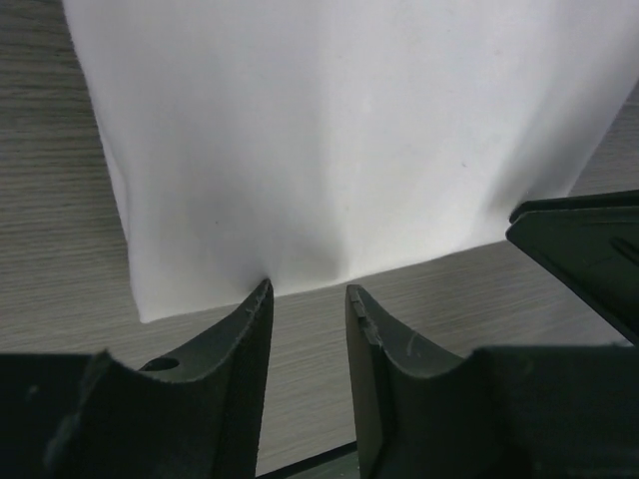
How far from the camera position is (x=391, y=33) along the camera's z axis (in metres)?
0.125

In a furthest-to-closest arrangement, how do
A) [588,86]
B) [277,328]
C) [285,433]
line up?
[285,433] → [277,328] → [588,86]

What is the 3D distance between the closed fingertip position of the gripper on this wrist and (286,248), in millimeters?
20

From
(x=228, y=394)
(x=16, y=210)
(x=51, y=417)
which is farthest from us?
(x=16, y=210)

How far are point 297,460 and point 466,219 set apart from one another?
0.240 metres

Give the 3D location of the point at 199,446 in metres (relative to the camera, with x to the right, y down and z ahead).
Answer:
(-0.018, 0.030, 0.057)

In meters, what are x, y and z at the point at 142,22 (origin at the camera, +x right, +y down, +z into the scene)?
(-0.047, -0.058, 0.103)

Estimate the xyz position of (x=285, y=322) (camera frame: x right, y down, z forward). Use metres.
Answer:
(-0.019, 0.043, 0.209)

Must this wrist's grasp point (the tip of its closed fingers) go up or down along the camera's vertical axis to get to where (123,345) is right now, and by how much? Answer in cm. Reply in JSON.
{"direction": "down", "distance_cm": 2.8}

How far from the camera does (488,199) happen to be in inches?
7.02

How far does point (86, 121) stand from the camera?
11.8 cm

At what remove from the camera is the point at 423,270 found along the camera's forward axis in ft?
0.771

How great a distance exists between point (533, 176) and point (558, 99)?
0.035 m

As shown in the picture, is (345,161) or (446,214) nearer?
(345,161)

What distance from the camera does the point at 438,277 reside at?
24.6 cm

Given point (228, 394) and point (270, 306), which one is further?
point (270, 306)

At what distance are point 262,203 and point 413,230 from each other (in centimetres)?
7.1

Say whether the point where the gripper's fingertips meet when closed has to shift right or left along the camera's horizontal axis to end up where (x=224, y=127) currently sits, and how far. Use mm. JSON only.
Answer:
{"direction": "left", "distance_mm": 27}

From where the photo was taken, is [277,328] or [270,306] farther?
[277,328]

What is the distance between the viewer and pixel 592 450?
0.030 meters

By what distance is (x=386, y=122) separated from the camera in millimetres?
142

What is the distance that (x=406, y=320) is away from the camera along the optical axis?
10.17 inches

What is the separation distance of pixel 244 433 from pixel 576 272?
0.142 metres

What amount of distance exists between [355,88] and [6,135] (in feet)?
0.348

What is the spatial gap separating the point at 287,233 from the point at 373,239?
0.040 m

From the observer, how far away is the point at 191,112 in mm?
118

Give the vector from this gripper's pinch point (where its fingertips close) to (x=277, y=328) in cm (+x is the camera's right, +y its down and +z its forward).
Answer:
(-2.0, 2.8, 5.9)
